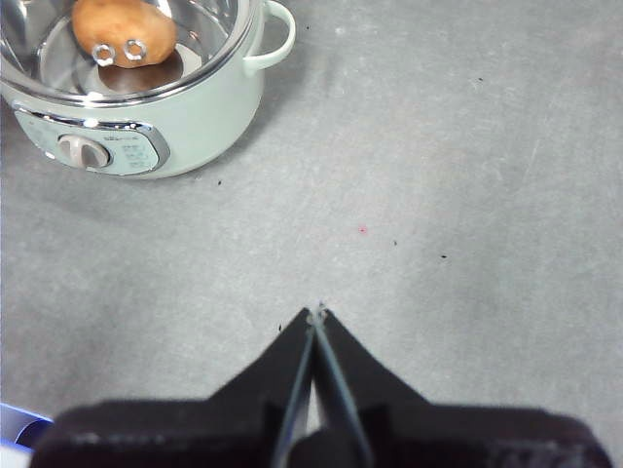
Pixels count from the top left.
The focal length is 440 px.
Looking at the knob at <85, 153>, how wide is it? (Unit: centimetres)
Best guess: 3.7 centimetres.

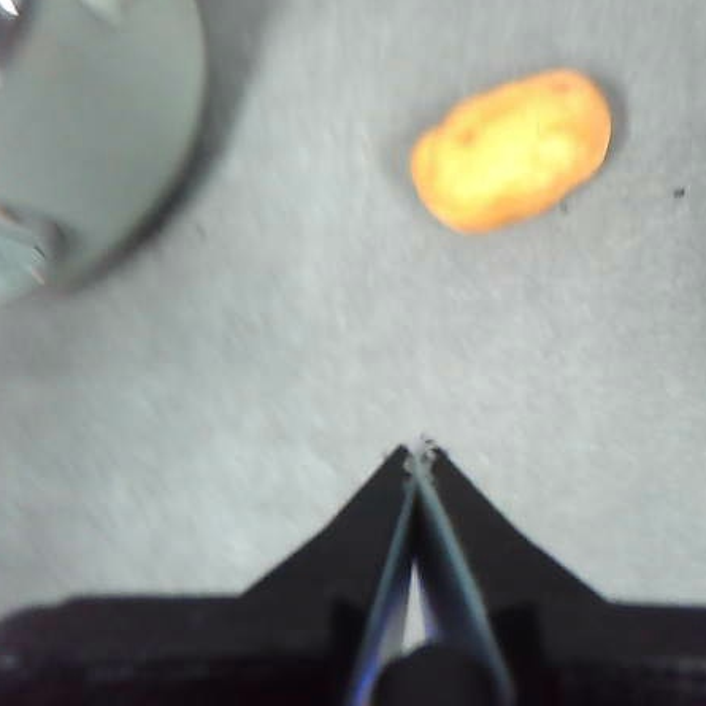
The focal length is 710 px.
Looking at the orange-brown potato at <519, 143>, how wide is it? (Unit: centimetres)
Best guess: 5.8 centimetres.

